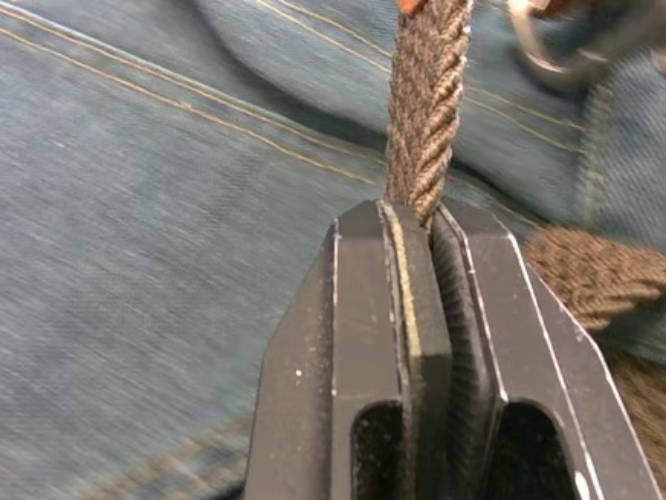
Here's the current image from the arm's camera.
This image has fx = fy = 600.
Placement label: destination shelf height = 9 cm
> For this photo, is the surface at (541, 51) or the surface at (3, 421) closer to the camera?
The surface at (3, 421).
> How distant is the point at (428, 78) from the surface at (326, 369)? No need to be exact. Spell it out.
Forty-eight millimetres.
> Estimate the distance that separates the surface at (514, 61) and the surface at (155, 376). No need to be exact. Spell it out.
One hundred fifteen millimetres.
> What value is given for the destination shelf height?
The destination shelf height is given as 9 cm.
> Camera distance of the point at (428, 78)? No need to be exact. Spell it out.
Eighty-eight millimetres.
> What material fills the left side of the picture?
It is blue denim fabric with visible stitching.
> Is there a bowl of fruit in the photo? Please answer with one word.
No
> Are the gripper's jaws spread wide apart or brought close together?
The gripper's jaws are brought close together.
